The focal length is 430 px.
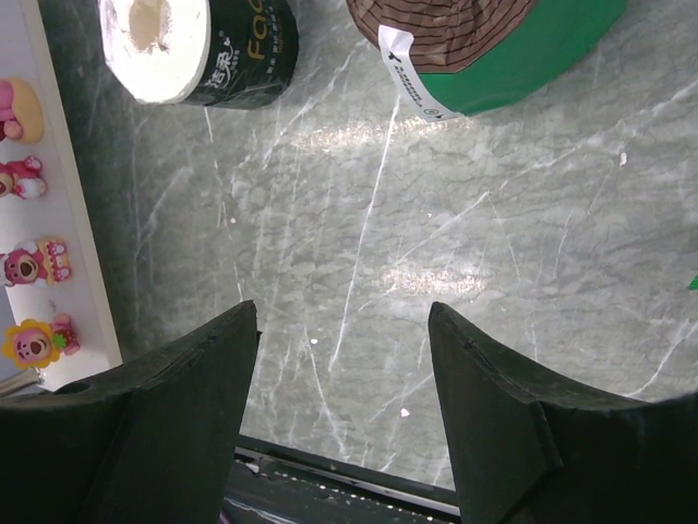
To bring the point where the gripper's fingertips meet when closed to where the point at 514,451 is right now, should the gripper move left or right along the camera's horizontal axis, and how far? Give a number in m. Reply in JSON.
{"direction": "right", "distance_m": 0.030}

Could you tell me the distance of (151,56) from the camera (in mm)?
280

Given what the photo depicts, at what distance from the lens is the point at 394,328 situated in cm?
36.9

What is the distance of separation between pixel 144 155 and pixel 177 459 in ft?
1.478

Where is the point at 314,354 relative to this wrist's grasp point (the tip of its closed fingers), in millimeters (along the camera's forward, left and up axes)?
(271, 36, -74)

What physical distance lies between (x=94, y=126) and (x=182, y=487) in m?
0.522

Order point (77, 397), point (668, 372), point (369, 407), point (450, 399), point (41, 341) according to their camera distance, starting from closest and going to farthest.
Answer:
point (77, 397) → point (450, 399) → point (668, 372) → point (369, 407) → point (41, 341)

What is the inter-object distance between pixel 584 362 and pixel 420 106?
21.5 centimetres

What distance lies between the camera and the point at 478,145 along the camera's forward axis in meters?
0.298

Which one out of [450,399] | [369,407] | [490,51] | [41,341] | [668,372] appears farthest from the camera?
[41,341]

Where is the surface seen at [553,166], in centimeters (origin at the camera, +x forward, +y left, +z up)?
(28.0, -12.9, 6.1)

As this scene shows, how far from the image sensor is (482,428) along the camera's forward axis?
85mm

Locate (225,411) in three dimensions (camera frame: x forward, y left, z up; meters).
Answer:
(0.113, 0.035, -0.040)

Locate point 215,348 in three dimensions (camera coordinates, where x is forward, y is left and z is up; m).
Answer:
(0.105, 0.035, -0.022)

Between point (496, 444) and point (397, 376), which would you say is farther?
point (397, 376)

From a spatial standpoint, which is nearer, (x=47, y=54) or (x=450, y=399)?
(x=450, y=399)

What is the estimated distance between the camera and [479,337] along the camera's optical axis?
4.25 inches

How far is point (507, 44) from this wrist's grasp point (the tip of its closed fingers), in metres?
0.129

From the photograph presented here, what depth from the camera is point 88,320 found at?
0.479 m

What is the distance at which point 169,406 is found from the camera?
80mm

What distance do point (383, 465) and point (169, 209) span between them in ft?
1.138

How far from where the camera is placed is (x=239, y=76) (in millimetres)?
300

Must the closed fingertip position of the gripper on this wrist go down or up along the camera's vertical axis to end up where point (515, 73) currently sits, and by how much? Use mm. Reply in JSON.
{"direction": "up", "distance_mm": 109}

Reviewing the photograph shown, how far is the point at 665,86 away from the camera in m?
0.242

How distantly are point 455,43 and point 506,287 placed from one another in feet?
0.617

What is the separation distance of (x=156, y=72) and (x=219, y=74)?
0.041 meters

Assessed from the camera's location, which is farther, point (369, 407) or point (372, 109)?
point (369, 407)
